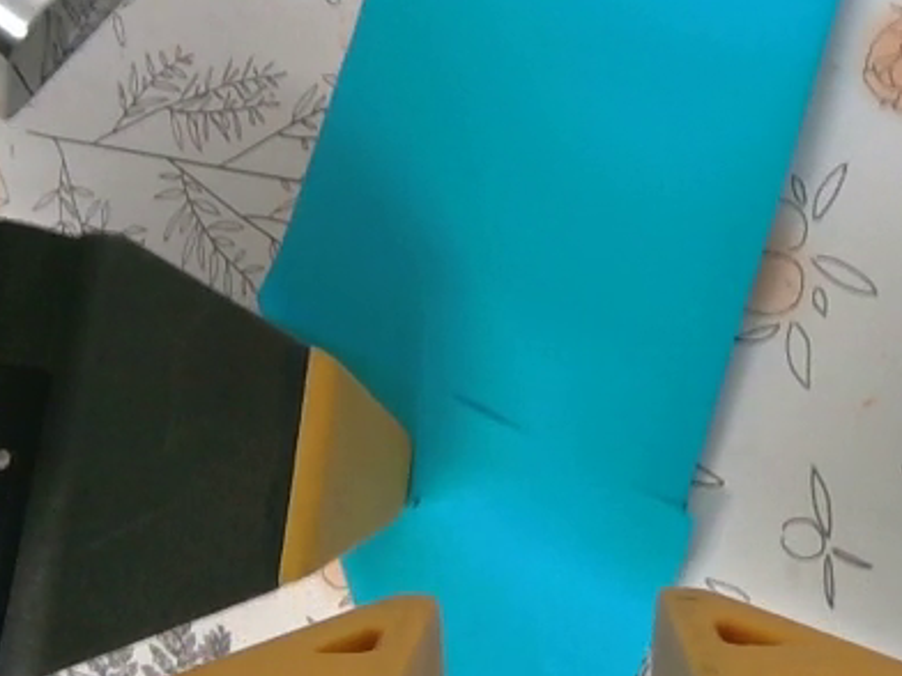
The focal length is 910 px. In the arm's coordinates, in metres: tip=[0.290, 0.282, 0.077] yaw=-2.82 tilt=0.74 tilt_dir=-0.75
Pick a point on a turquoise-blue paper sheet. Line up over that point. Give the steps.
Turquoise-blue paper sheet: pixel (548, 173)
Where the gripper would land: (693, 575)
Offset right in the image ~ -0.023 m
Offset up in the image ~ 0.070 m
Image right, in the arm's axes = (cos(yaw), sin(yaw)) = (cos(-2.82), sin(-2.82)) = (-0.949, -0.316)
Image up, in the arm's axes = (-sin(yaw), cos(yaw)) = (0.316, -0.949)
Move = offset right * image right + offset up * image up = -0.023 * (-0.949, -0.316) + 0.070 * (0.316, -0.949) = (0.044, -0.059) m
New position = tip + move = (0.290, 0.282) + (0.044, -0.059) = (0.334, 0.223) m
Distance to move = sqrt(0.044**2 + (-0.059)**2) = 0.074 m
Lined up before moving (within 0.02 m)? 0.074 >= 0.02, so no
